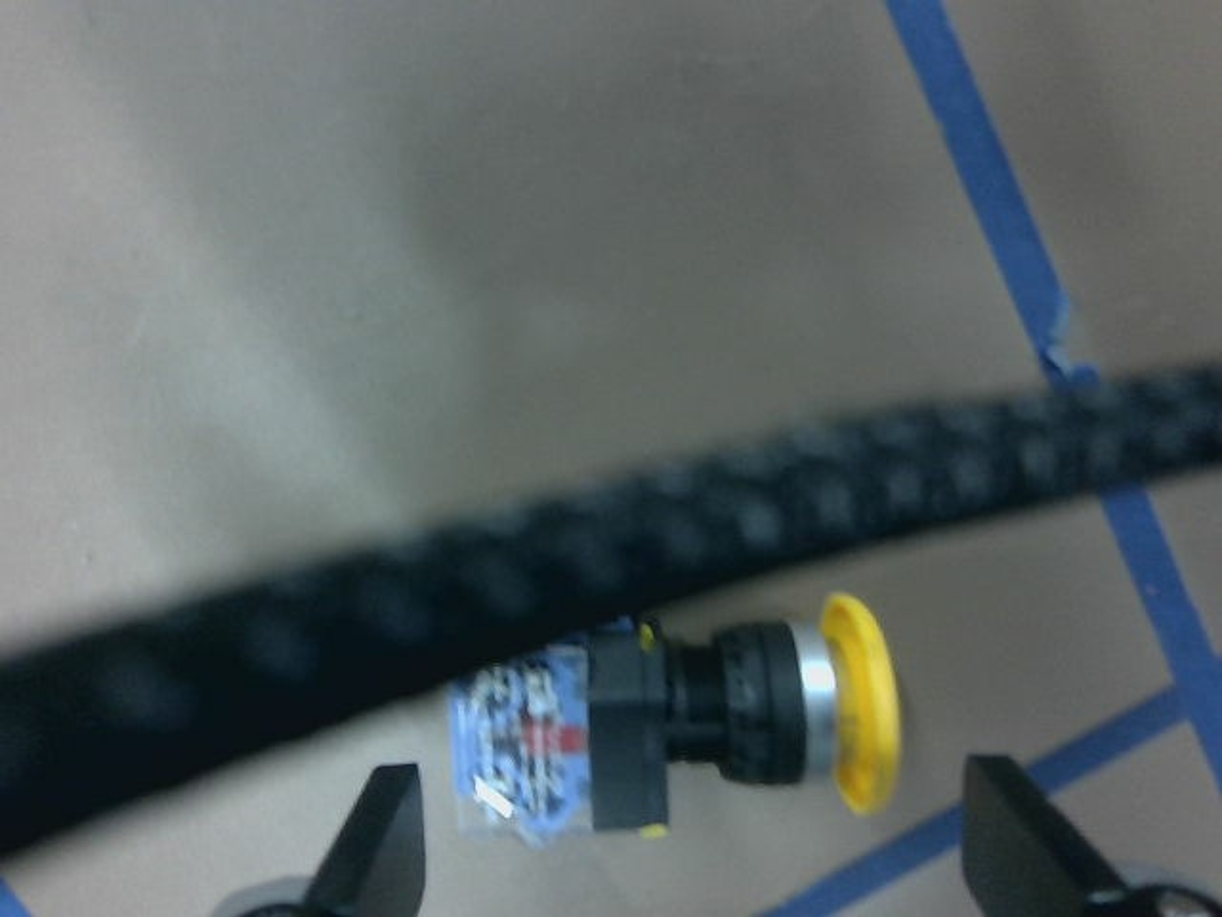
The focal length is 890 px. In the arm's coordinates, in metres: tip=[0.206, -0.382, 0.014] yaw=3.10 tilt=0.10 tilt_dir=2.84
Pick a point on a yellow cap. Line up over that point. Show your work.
Yellow cap: at (867, 698)
Going straight down, the gripper lands at: (684, 777)
Error right in the image ≈ 0.033 m
Error up in the image ≈ 0.014 m
Image right, in the arm's axes = (cos(yaw), sin(yaw)) = (cos(3.10), sin(3.10)) = (-0.999, 0.042)
Image up, in the arm's axes = (-sin(yaw), cos(yaw)) = (-0.042, -0.999)
Move = error right * image right + error up * image up = 0.033 * (-0.999, 0.042) + 0.014 * (-0.042, -0.999) = (-0.034, -0.013) m
Target = tip + move = (0.206, -0.382) + (-0.034, -0.013) = (0.172, -0.395) m
Distance to move = sqrt((-0.034)^2 + (-0.013)^2) = 0.036 m
Lined up already (within 0.02 m)? 0.036 >= 0.02, so no
